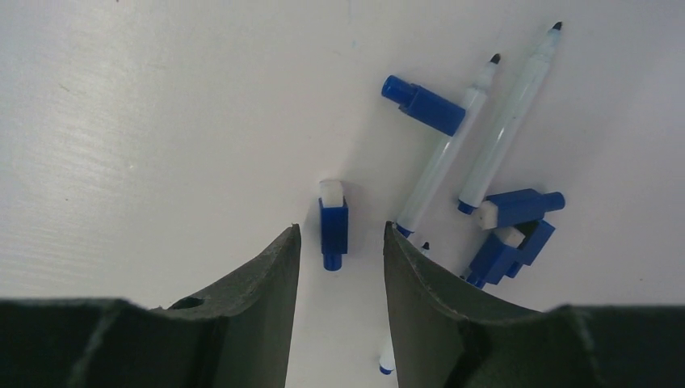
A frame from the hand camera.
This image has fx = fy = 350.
Input: Okay, the blue cap at (333, 233) versus point (619, 208): which one's closer to the camera? Tell me briefly.
Output: The blue cap at (333, 233).
Input: What's the range from the camera to point (656, 286) in centimetres? Round it. Tell me briefly.
Output: The depth is 21 centimeters.
Input: What's the range from the camera to point (199, 246) in centimetres? Round it. Tell me briefly.
Output: Its depth is about 16 centimeters.
Input: i need the depth for point (176, 121)
I need it in centimetres. Round it. Tell me briefly.
Output: Roughly 14 centimeters from the viewpoint.
